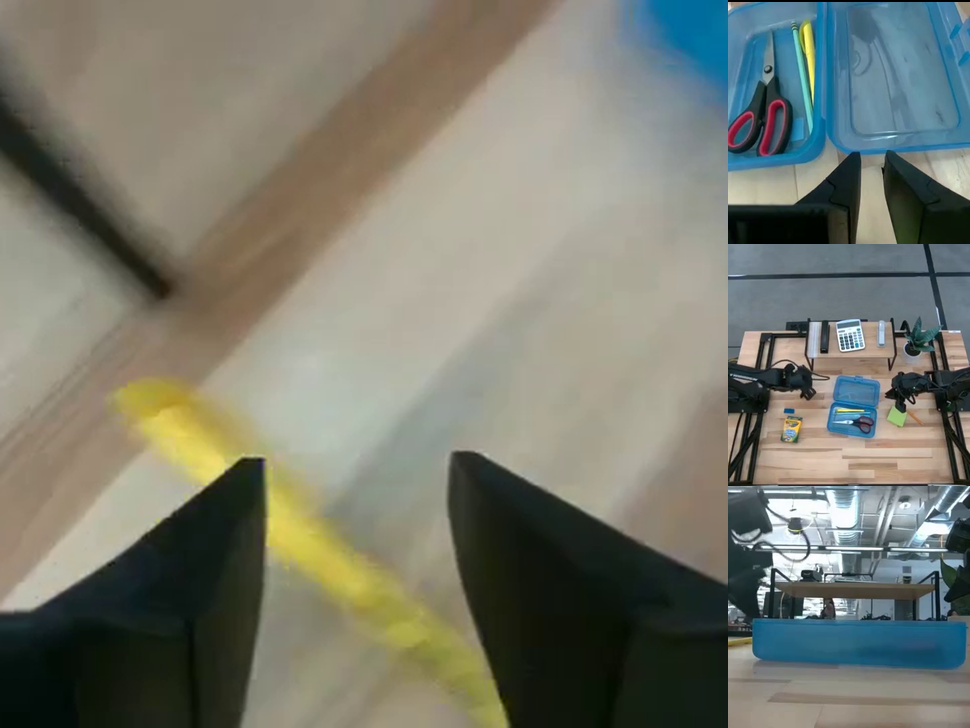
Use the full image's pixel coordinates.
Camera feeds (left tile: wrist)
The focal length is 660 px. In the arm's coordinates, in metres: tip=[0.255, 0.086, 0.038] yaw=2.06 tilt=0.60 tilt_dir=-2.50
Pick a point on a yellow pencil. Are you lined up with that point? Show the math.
Yellow pencil: pixel (185, 431)
Going straight down, the gripper lands at: (359, 502)
Gap right in the picture ~ -0.047 m
Gap up in the picture ~ 0.018 m
Picture right, in the arm's axes = (cos(yaw), sin(yaw)) = (cos(2.06), sin(2.06)) = (-0.470, 0.883)
Picture up, in the arm's axes = (-sin(yaw), cos(yaw)) = (-0.883, -0.470)
Move = gap right * picture right + gap up * picture up = -0.047 * (-0.470, 0.883) + 0.018 * (-0.883, -0.470) = (0.006, -0.050) m
Goal = tip + move = (0.255, 0.086) + (0.006, -0.050) = (0.261, 0.036) m
Length of the move = sqrt(0.006**2 + (-0.050)**2) = 0.050 m
Lined up (within 0.02 m)? 0.050 >= 0.02, so no
